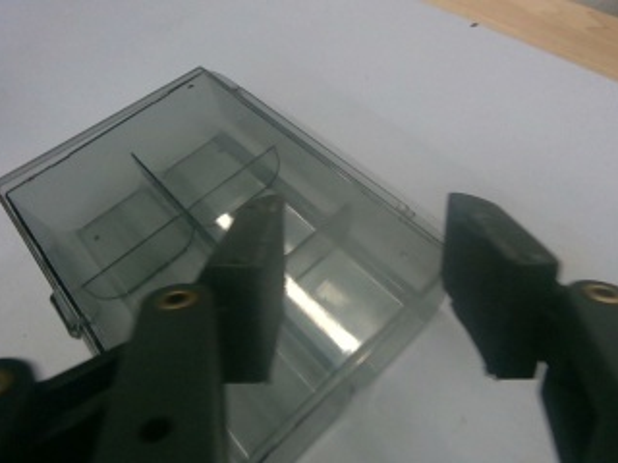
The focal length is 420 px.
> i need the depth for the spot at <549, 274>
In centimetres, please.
7 centimetres
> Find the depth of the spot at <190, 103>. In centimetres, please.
30 centimetres
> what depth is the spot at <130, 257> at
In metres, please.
0.24 metres
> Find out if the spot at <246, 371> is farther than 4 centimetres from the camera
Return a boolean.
True
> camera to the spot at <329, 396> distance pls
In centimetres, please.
18 centimetres
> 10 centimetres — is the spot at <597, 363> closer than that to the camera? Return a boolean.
True
